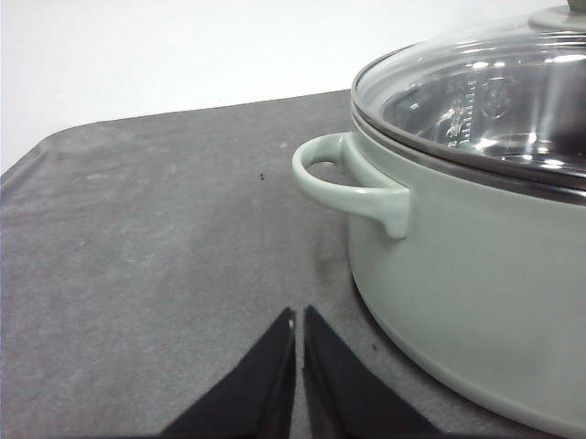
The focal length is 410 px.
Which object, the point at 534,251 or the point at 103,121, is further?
the point at 103,121

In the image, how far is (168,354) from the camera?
27.5cm

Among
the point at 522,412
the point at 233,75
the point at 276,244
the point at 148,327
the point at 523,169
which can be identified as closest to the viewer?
the point at 523,169

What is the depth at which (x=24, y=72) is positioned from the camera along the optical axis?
67.0cm

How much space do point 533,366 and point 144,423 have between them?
0.661 feet

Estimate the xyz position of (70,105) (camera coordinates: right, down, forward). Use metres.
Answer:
(-0.394, -0.190, 0.703)

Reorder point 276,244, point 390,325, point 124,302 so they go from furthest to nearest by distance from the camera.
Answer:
point 276,244 > point 124,302 > point 390,325

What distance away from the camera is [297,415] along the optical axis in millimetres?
228

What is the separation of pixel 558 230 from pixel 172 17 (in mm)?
664

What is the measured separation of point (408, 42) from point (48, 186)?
0.58 meters

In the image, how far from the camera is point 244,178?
482 mm

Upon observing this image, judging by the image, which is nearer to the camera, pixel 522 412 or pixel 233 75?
pixel 522 412

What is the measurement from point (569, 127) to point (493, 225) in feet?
0.74

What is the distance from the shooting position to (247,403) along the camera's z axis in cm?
7.7

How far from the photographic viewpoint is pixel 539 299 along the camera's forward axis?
149 mm

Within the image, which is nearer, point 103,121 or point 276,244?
point 276,244

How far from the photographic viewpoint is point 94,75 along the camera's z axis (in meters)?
0.68

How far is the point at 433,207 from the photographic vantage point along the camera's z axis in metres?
0.17

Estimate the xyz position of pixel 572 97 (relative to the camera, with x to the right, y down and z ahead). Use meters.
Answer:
(0.197, -0.089, 0.307)

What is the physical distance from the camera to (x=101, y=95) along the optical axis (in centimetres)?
69.8

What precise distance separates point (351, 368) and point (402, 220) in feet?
0.32

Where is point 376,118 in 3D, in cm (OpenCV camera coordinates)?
(3.3, -4.6, 18.8)

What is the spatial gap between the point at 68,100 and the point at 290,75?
1.225ft
